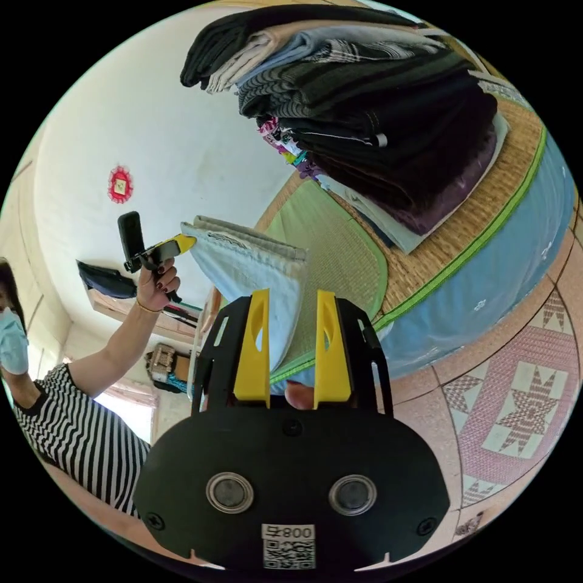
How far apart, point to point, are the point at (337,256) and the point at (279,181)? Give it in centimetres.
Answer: around 75 centimetres
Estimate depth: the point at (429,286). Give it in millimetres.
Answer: around 153 millimetres
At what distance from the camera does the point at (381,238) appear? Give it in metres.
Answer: around 0.22 metres
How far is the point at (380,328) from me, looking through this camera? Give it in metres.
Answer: around 0.20 metres
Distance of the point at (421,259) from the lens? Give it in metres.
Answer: around 0.17 metres
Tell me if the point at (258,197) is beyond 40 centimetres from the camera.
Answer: yep
